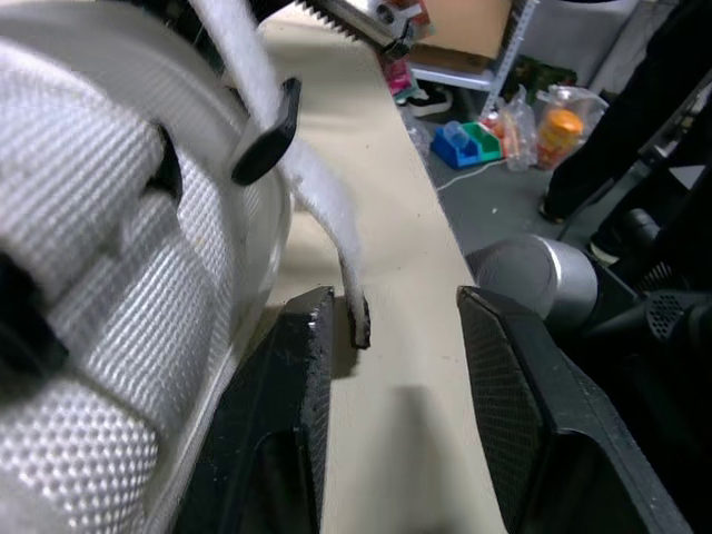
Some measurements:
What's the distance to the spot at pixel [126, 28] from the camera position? It's roughly 9 cm from the lens.
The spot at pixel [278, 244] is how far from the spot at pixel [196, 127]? 4 cm or so.
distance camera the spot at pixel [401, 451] Maybe 11 cm.
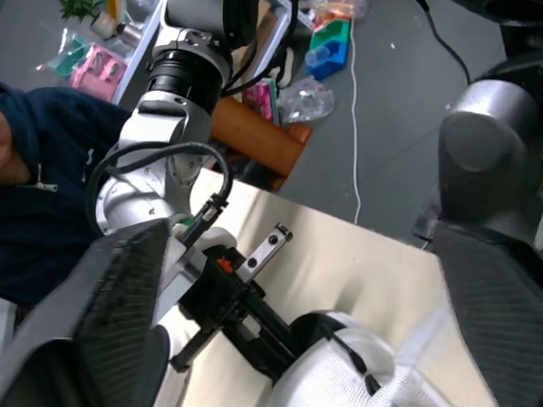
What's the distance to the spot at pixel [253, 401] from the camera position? It's roughly 30 cm from the lens.
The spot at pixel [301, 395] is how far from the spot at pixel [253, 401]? 10 cm or so.
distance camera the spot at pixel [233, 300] Maybe 23 cm.
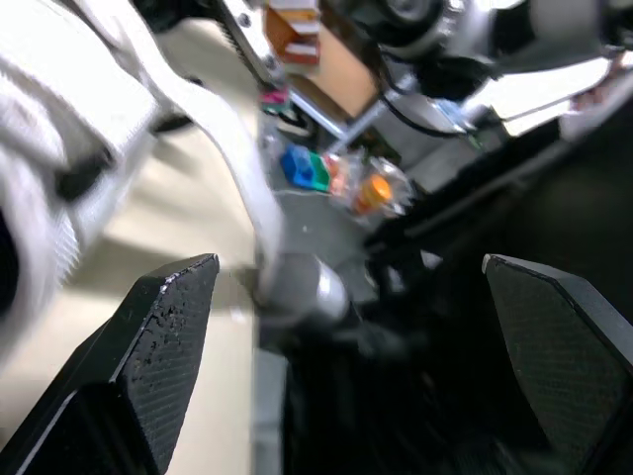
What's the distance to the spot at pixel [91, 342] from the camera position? It's roughly 6 cm from the lens.
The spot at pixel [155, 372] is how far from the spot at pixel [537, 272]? 8 cm or so.
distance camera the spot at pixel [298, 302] Maybe 39 cm.
